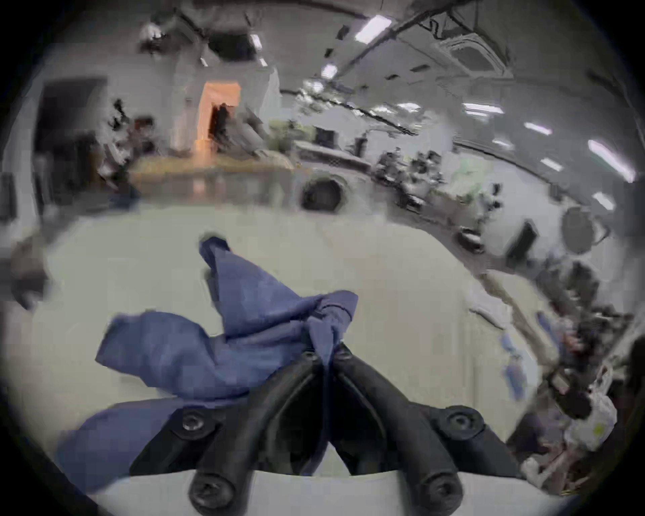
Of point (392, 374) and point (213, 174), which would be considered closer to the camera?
point (392, 374)

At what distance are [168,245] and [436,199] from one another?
4.75 m

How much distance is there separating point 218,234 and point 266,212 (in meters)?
0.26

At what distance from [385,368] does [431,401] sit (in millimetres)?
144

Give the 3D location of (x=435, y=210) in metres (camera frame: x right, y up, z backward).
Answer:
(2.666, 1.154, -3.922)

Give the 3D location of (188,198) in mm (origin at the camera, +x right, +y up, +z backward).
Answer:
(-557, 252, -639)

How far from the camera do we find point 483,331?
530 millimetres

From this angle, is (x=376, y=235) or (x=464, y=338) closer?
(x=464, y=338)

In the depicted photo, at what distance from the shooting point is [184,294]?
0.33 meters

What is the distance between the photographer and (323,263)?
57.0 centimetres

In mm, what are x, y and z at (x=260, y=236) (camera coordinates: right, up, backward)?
(-198, 71, -582)

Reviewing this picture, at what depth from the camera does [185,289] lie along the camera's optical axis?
0.34m

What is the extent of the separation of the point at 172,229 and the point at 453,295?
1.04 metres

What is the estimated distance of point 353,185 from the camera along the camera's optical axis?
1.32m

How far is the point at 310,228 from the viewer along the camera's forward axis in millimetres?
726

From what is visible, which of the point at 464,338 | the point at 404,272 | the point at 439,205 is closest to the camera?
the point at 464,338

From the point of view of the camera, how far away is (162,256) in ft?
1.22

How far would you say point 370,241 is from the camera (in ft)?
2.63

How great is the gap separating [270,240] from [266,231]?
0.165 feet

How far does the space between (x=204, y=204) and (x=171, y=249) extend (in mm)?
310

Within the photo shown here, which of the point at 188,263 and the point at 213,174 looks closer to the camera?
the point at 188,263

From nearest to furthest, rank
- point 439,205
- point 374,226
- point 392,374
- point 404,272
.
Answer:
point 392,374 → point 404,272 → point 374,226 → point 439,205

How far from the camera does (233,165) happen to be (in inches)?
30.65
